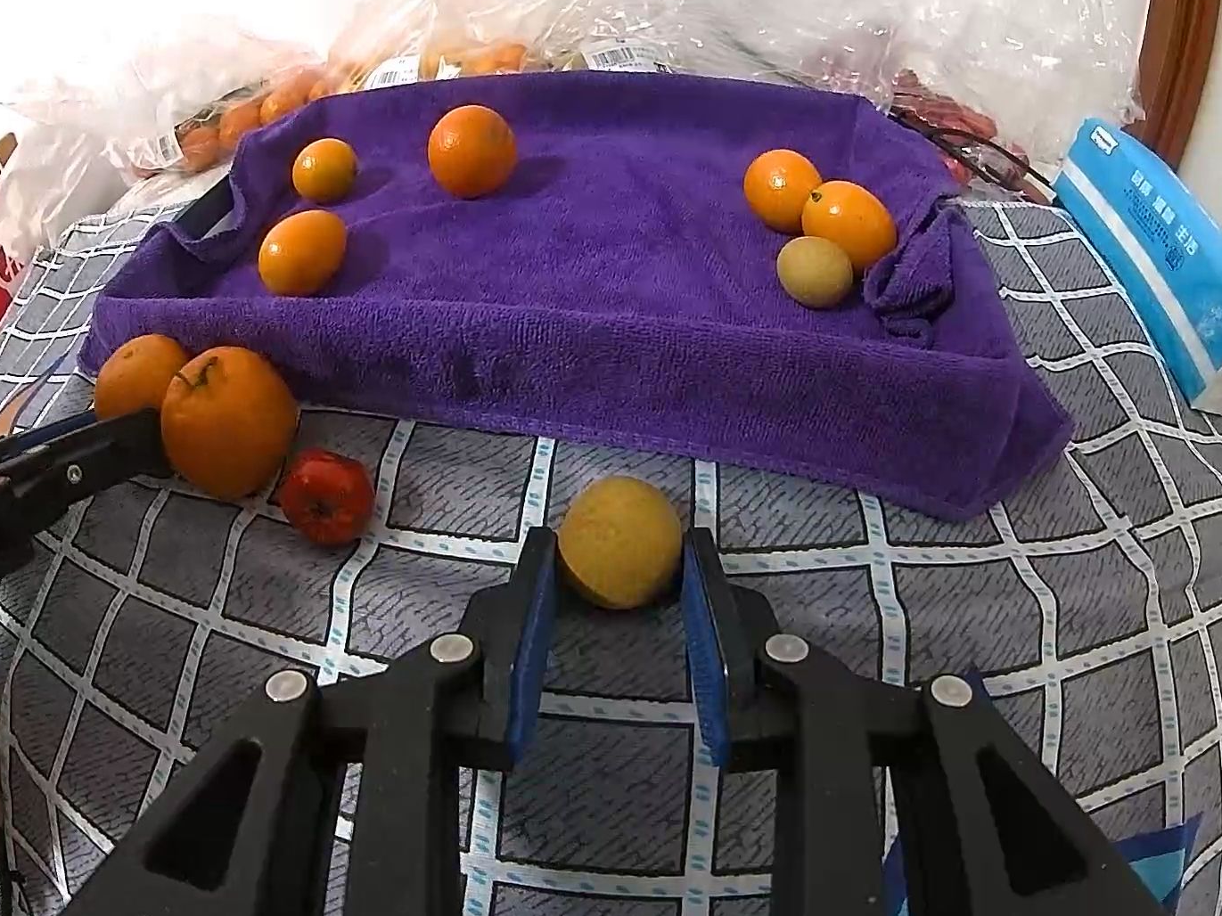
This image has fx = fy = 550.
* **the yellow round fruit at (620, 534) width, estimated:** 2.6 centimeters
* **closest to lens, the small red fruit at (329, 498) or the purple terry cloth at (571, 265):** the small red fruit
